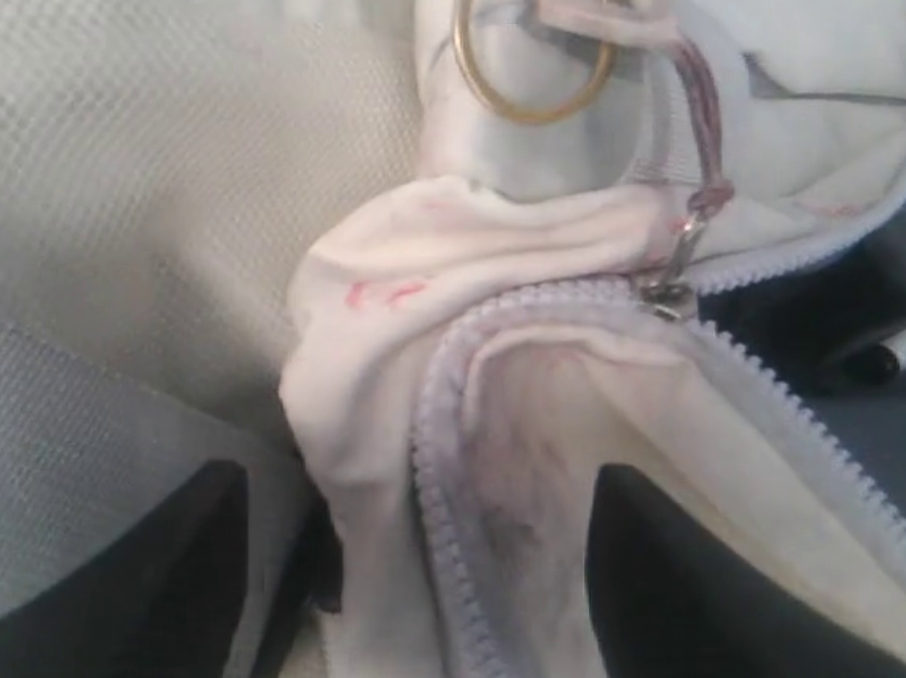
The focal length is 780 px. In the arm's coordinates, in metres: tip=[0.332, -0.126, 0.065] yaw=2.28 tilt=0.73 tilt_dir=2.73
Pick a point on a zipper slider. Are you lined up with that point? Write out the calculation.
Zipper slider: at (669, 282)
Where the gripper would land if lowered vertically: (389, 496)
Gap right in the picture ≈ 0.042 m
Gap up in the picture ≈ 0.035 m
Picture right, in the arm's axes = (cos(yaw), sin(yaw)) = (cos(2.28), sin(2.28)) = (-0.651, 0.759)
Picture up, in the arm's axes = (-sin(yaw), cos(yaw)) = (-0.759, -0.651)
Move = gap right × picture right + gap up × picture up = 0.042 × (-0.651, 0.759) + 0.035 × (-0.759, -0.651) = (-0.054, 0.009) m
Goal = tip + move = (0.332, -0.126) + (-0.054, 0.009) = (0.278, -0.117) m
Length of the move = √((-0.054)² + 0.009²) = 0.055 m
Lined up (within 0.02 m)? 0.055 ≥ 0.02, so no
